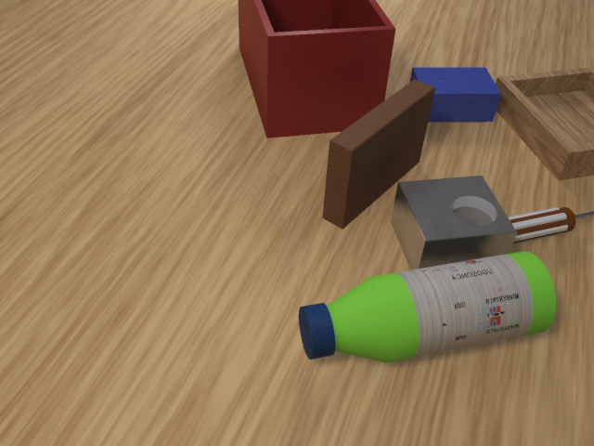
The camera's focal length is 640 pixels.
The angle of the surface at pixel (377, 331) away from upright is 34°.
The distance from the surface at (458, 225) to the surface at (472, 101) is 18.6 centimetres.
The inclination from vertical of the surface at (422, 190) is 90°.
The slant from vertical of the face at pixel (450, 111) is 0°.
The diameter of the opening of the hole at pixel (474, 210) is 3.0 centimetres.
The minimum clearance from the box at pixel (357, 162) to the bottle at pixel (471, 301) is 7.6 centimetres.
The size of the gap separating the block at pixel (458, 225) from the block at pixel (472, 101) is 12.3 centimetres.
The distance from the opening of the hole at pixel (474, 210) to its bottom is 1.0 centimetres.
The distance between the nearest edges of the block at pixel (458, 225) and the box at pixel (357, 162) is 2.1 centimetres.
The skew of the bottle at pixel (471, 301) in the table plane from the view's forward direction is 73°.
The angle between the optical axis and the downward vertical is 47°.
